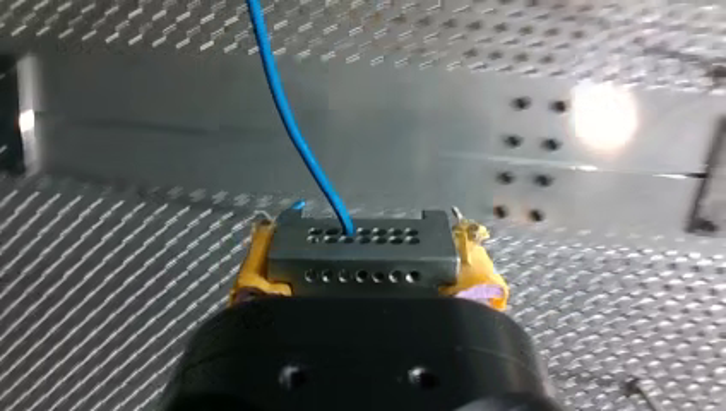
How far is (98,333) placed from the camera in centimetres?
49.8

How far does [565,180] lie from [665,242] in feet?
0.33

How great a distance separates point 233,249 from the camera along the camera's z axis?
1.527 feet

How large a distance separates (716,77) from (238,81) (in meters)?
0.38

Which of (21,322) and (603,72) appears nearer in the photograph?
(603,72)

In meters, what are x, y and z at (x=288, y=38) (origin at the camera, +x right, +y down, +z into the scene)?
(-0.058, -0.138, 0.412)

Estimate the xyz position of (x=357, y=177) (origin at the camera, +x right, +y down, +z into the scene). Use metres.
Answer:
(-0.004, -0.029, 0.439)

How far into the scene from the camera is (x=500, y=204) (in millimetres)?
436

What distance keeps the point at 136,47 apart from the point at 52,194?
0.16 metres

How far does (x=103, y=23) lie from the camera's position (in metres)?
0.42

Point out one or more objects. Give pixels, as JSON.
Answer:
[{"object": "thin blue cable", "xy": [291, 127]}, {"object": "grey rectangular connector", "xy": [358, 254]}]

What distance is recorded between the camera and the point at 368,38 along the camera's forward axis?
407 mm

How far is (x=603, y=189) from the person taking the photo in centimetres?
42.7

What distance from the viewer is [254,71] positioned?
42.1 centimetres

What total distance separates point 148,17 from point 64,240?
218mm

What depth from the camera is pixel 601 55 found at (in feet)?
1.31

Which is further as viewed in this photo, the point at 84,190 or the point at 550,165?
the point at 84,190
